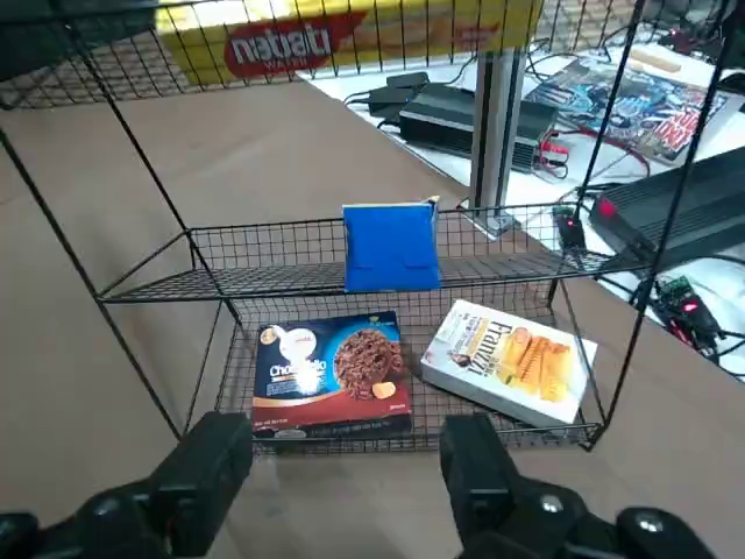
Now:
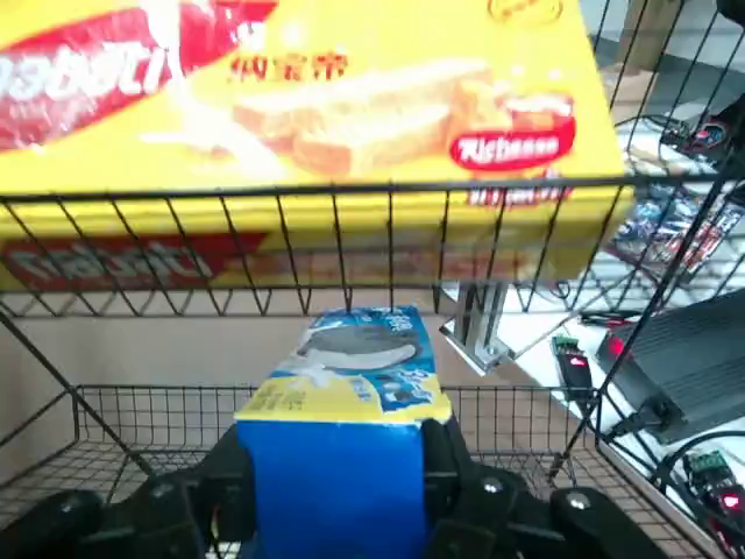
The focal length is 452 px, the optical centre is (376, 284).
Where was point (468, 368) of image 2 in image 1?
[482, 235]
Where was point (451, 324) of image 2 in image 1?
[465, 203]
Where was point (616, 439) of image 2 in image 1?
[604, 275]
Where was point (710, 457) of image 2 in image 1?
[677, 280]
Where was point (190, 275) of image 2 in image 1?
[319, 54]
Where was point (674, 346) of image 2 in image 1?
[651, 201]
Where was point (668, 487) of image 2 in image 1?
[643, 305]
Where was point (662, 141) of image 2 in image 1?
[660, 43]
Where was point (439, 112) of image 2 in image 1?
out of view
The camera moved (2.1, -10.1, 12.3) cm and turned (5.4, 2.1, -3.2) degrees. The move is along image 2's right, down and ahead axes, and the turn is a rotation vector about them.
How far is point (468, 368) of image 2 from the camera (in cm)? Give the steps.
Match in image 1: (482, 235)
Lens distortion: small
Without the rotation = (482, 235) rotated by (-5.4, -2.1, 3.2) degrees = (466, 283)
Disparity in y = 283 − 368 = -85 px
Pixels from centre = 283 − 284 = -1 px
Depth = (focal length × move down − pixels from centre × move ahead) ÷ disparity = (452 × (-10.1) − (-1) × 12.3) ÷ (-85) = (-4565.2 − (-12.3)) ÷ (-85) = -4552.9 ÷ (-85) = 53.6 cm
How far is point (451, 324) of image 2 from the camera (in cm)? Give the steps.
Match in image 1: (465, 203)
Lens distortion: small
Without the rotation = (465, 203) rotated by (-5.4, -2.1, 3.2) degrees = (450, 251)
Disparity in y = 251 − 324 = -73 px
Pixels from centre = 251 − 284 = -33 px
Depth = (focal length × move down − pixels from centre × move ahead) ÷ disparity = (452 × (-10.1) − (-33) × 12.3) ÷ (-73) = (-4565.2 − (-405.9)) ÷ (-73) = -4159.3 ÷ (-73) = 57.0 cm
